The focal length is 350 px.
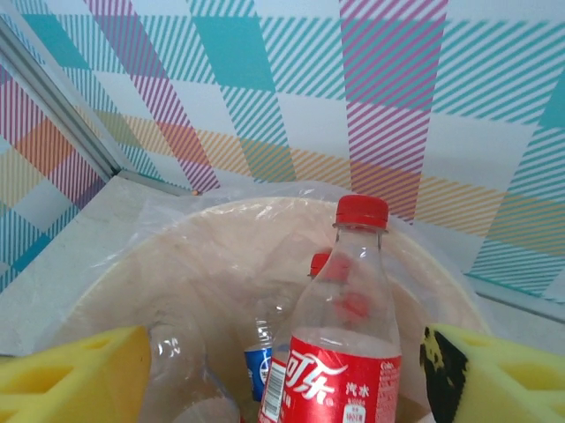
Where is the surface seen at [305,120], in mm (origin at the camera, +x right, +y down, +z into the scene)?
(33, -113, 423)

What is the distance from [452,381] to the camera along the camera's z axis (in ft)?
0.252

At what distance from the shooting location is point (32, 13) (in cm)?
51.6

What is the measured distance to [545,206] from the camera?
1.164ft

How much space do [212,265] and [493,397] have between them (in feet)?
0.775

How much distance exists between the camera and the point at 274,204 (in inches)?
9.98

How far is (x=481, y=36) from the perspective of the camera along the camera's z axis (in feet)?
0.868

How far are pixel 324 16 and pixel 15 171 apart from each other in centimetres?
65.9

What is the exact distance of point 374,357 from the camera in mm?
173

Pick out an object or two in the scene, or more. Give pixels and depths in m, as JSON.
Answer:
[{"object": "blue-labelled bottle", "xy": [259, 371], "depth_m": 0.287}]

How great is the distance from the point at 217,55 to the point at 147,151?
1.136ft

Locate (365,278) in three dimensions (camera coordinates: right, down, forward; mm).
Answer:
(48, 37, 193)

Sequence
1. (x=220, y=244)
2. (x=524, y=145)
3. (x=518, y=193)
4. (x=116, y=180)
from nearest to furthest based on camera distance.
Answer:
(x=220, y=244) < (x=524, y=145) < (x=518, y=193) < (x=116, y=180)

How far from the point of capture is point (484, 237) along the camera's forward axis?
43.2 cm

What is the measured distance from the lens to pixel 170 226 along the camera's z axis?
25.1 centimetres

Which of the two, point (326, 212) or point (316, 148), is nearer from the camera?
point (326, 212)

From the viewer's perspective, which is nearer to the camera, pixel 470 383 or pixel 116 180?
pixel 470 383

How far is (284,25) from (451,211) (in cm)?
28.8
